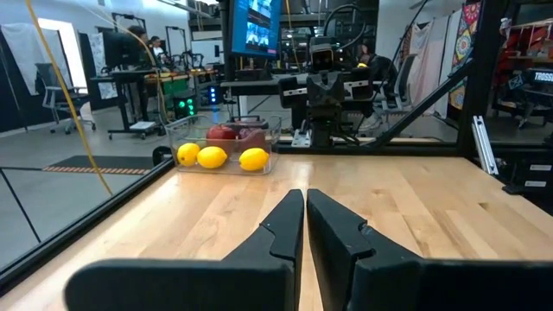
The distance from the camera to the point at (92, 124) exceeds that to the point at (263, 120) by one hundred sixty-one inches.
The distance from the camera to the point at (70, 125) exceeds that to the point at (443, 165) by one hundred sixty-one inches.
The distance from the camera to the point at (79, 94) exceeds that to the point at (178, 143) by one hundred sixty-five inches.
